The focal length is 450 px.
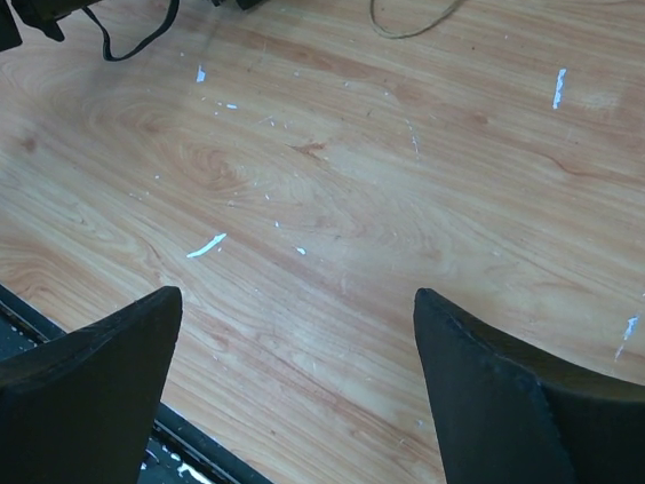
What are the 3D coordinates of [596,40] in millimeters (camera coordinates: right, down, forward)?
(165, -121, 267)

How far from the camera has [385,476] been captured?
0.257 m

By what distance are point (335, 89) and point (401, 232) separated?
0.113 metres

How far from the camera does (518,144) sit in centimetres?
26.9

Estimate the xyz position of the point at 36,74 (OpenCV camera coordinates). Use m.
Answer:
(-0.263, -0.153, 0.398)

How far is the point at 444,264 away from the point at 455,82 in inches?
4.66

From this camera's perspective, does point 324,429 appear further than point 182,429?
No

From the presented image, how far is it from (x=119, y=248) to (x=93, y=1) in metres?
0.169

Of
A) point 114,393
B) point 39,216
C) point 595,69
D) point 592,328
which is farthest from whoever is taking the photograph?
point 39,216

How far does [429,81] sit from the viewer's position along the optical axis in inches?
11.49

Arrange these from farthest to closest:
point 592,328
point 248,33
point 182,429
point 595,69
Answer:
point 248,33 > point 182,429 > point 595,69 > point 592,328

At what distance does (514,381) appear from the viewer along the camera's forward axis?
77 mm

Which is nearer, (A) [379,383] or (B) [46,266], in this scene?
(A) [379,383]

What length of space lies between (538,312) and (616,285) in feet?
0.141

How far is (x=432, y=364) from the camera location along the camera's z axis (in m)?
0.129

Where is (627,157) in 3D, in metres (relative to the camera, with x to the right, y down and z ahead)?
(0.172, -0.048, 0.251)

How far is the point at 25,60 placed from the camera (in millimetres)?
406

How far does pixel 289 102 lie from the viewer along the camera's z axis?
0.318 metres

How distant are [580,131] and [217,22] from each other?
27.4 cm

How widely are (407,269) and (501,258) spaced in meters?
0.055

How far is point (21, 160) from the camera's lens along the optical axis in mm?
384

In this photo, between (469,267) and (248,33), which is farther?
(248,33)

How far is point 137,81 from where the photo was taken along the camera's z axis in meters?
0.362
